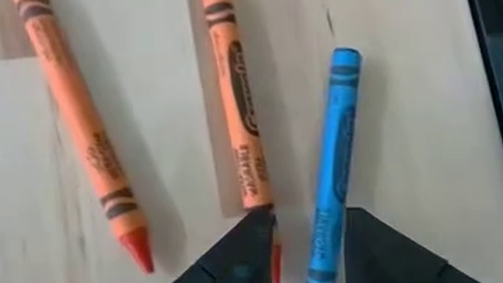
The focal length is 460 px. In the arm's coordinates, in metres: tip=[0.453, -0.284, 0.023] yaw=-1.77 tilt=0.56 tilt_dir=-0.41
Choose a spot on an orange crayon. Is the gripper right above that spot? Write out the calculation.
Orange crayon: pixel (238, 107)
Going straight down, the gripper lands at: (293, 234)
Offset right in the image ~ -0.018 m
Offset up in the image ~ 0.036 m
Image right, in the arm's axes = (cos(yaw), sin(yaw)) = (cos(-1.77), sin(-1.77)) = (-0.198, -0.980)
Image up, in the arm's axes = (-sin(yaw), cos(yaw)) = (0.980, -0.198)
Move = offset right * image right + offset up * image up = -0.018 * (-0.198, -0.980) + 0.036 * (0.980, -0.198) = (0.039, 0.011) m
Goal = tip + move = (0.453, -0.284) + (0.039, 0.011) = (0.492, -0.273) m
Length of the move = sqrt(0.039**2 + 0.011**2) = 0.041 m
Lined up (within 0.02 m)? 0.041 >= 0.02, so no
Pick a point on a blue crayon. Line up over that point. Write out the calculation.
Blue crayon: pixel (329, 182)
Going straight down, the gripper lands at: (293, 234)
Offset right in the image ~ 0.009 m
Offset up in the image ~ 0.014 m
Image right, in the arm's axes = (cos(yaw), sin(yaw)) = (cos(-1.77), sin(-1.77)) = (-0.198, -0.980)
Image up, in the arm's axes = (-sin(yaw), cos(yaw)) = (0.980, -0.198)
Move = offset right * image right + offset up * image up = 0.009 * (-0.198, -0.980) + 0.014 * (0.980, -0.198) = (0.012, -0.012) m
Goal = tip + move = (0.453, -0.284) + (0.012, -0.012) = (0.465, -0.296) m
Length of the move = sqrt(0.012**2 + (-0.012)**2) = 0.017 m
Lined up before moving (within 0.02 m)? 0.017 < 0.02, so yes
